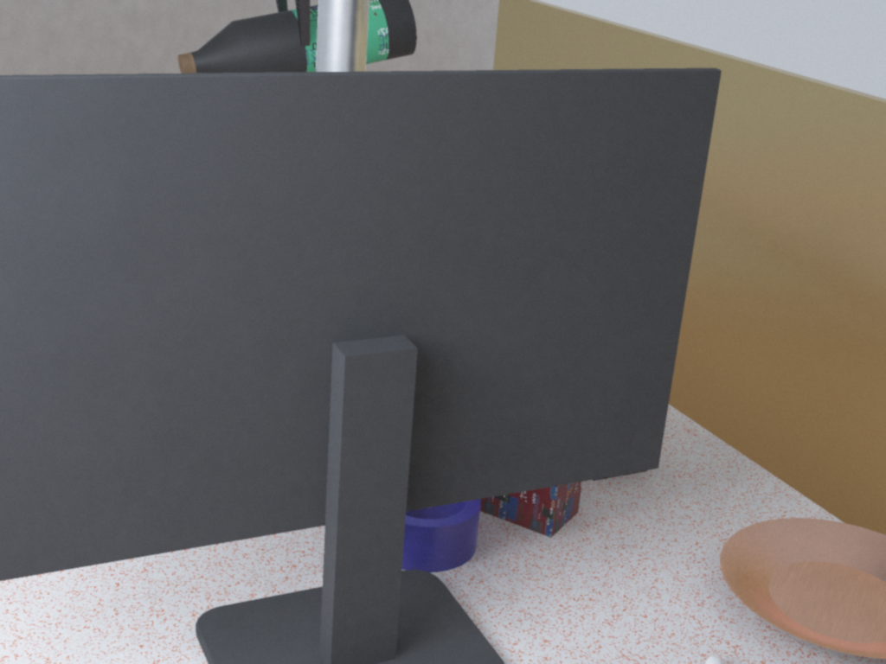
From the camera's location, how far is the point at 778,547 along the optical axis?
117.5cm

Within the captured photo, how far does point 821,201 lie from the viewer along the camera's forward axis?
5.488 feet

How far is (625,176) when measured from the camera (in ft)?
3.04

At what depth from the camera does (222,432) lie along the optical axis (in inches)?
34.02

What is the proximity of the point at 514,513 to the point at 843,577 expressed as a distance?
0.31m

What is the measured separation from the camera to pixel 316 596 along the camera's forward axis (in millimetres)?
1047

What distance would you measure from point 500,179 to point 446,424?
19.6cm

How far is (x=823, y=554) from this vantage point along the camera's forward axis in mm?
1177

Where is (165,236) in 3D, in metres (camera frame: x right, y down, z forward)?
(-0.179, -0.062, 0.792)

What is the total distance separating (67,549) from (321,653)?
9.00 inches

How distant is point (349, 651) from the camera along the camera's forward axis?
954 mm

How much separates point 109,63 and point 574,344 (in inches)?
143.37

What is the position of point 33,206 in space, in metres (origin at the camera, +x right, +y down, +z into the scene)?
(-0.250, -0.077, 0.749)

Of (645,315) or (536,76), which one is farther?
(645,315)

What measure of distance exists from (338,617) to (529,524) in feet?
0.99

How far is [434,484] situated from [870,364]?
88.4 cm

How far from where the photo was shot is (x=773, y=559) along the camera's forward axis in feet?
3.81

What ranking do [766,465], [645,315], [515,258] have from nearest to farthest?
1. [515,258]
2. [645,315]
3. [766,465]

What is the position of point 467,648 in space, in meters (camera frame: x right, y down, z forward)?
(0.020, 0.257, 0.997)

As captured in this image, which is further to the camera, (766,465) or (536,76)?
(766,465)

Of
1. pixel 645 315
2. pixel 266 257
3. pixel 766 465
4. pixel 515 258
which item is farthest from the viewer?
pixel 766 465

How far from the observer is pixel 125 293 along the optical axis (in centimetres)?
79.5
